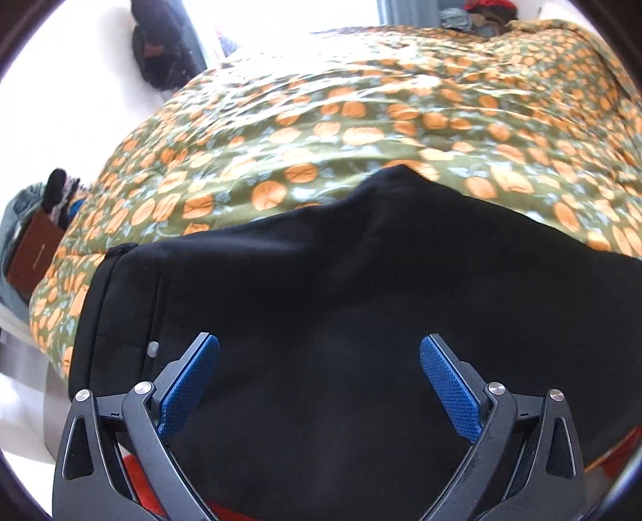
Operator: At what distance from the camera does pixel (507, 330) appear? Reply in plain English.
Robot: Looking through the camera, pixel (507, 330) is about 4.5 inches away.
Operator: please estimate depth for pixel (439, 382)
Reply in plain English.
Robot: The camera's distance to pixel (439, 382) comes out to 3.4 inches.
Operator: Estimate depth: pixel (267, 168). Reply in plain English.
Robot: The distance from the camera to pixel (267, 168) is 9.5 inches.
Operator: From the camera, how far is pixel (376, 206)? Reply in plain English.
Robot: The distance between the lens and pixel (376, 206) is 6.2 inches.
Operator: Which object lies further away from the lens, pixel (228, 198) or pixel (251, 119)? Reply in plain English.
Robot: Ranking pixel (228, 198) and pixel (251, 119) by depth, the farther comes out as pixel (251, 119).
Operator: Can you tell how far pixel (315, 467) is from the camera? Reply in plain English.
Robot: Pixel (315, 467) lies at roughly 3.8 inches from the camera.
